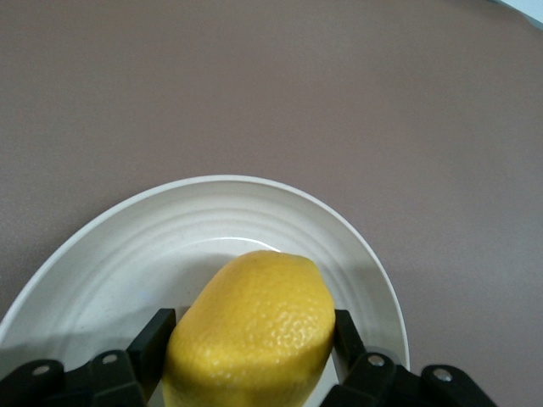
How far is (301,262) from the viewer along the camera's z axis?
145 mm

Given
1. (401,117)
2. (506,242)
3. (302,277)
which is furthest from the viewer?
(506,242)

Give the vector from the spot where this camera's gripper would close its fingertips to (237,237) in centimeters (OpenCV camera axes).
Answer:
(-0.9, -4.6, 1.2)

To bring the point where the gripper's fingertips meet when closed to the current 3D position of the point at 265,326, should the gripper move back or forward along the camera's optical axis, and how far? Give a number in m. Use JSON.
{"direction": "back", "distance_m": 0.049}

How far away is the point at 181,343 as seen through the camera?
118 mm

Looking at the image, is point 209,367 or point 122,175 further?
point 122,175

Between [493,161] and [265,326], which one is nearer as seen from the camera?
[265,326]

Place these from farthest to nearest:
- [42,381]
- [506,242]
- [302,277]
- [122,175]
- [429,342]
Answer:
[506,242], [429,342], [122,175], [302,277], [42,381]

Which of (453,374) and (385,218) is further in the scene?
(385,218)

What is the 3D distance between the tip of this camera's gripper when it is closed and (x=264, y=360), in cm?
5.4

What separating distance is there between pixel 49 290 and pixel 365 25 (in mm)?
263

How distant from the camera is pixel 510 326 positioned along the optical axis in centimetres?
26.0

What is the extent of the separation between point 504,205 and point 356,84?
0.17 metres

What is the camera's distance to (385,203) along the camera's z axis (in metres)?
0.23

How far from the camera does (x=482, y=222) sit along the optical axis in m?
0.27

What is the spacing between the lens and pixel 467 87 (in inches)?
11.30

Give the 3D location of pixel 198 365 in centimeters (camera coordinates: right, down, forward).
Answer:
(-2.6, 5.4, 11.1)

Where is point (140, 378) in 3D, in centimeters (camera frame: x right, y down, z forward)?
(-4.7, 6.0, 11.5)

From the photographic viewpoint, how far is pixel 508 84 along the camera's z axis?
0.31 meters

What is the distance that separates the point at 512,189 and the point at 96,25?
33.6cm

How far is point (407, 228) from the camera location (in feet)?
0.77

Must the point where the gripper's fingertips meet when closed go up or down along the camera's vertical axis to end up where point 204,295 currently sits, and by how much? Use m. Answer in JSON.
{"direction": "up", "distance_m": 0.027}

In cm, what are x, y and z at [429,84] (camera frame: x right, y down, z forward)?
(12.7, -10.1, 26.8)

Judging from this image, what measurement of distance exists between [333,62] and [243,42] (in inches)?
2.61

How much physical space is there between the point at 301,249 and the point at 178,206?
73mm

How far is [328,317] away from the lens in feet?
0.43

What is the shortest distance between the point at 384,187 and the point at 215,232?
0.416 ft
